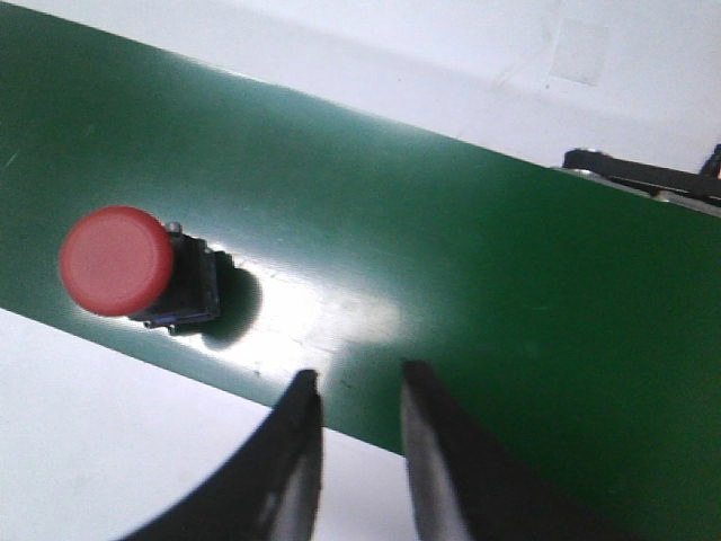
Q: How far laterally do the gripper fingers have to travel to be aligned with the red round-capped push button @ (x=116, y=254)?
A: 82 mm left
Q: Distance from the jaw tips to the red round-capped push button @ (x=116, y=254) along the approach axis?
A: 73 mm
